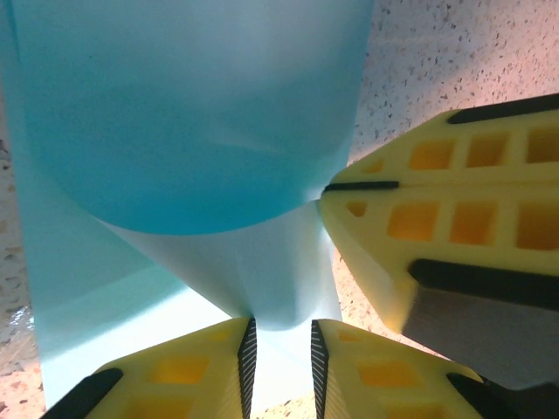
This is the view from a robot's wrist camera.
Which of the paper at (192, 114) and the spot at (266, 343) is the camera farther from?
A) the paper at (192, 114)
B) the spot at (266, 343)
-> B
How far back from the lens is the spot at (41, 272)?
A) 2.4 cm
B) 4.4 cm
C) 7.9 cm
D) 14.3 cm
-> C
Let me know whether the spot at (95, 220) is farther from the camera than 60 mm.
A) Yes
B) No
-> A
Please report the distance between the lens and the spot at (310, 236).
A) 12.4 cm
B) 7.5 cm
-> A
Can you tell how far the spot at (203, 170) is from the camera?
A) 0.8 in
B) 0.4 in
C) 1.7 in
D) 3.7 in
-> D
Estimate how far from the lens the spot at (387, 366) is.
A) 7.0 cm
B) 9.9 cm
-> A
